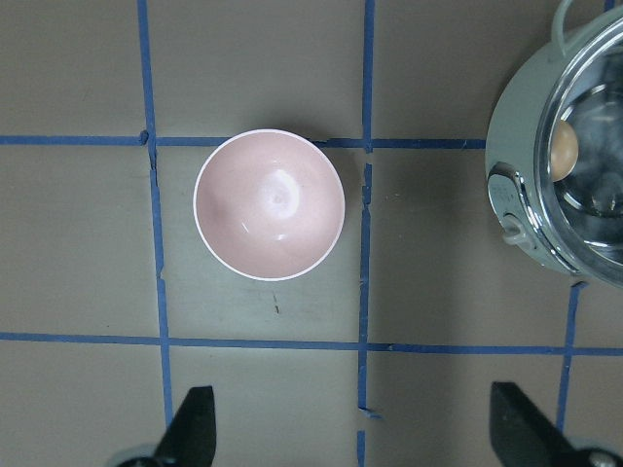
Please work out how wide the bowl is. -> Somewhere near 15cm.
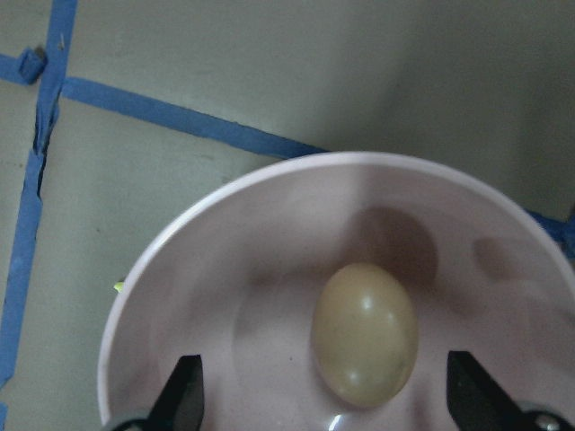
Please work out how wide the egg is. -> Somewhere near 4cm.
